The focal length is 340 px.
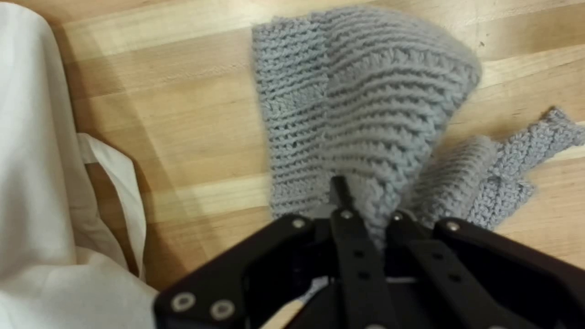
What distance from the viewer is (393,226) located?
0.398 feet

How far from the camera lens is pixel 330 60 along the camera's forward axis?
0.207 meters

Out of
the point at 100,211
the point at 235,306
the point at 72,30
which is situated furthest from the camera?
the point at 100,211

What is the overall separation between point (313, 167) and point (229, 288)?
6.08 inches

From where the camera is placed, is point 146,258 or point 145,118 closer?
point 145,118

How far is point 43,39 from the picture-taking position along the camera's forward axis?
22.7cm

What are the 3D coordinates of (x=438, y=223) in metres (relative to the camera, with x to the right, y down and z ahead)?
(0.054, 0.022, 0.124)

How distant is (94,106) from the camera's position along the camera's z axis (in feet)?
0.831

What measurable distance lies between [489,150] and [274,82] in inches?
5.84

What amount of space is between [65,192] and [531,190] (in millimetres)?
324

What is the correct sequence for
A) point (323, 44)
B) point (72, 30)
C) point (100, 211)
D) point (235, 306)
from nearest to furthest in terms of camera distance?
1. point (235, 306)
2. point (323, 44)
3. point (72, 30)
4. point (100, 211)

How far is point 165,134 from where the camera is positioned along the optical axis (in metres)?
0.257

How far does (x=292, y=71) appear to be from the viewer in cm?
22.6

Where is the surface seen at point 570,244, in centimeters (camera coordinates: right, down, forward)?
(22.5, 6.5, 27.2)

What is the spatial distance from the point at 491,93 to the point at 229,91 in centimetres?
19.0

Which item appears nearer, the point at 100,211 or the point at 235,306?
the point at 235,306

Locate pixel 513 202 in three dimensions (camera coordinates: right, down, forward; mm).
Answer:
(156, 27, 238)

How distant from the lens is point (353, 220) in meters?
0.123

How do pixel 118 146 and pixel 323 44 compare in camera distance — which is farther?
pixel 118 146

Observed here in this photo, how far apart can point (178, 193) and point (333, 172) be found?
0.148 m

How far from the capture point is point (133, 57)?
24.3 cm

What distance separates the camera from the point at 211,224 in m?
0.275

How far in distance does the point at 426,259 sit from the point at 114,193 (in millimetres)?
252
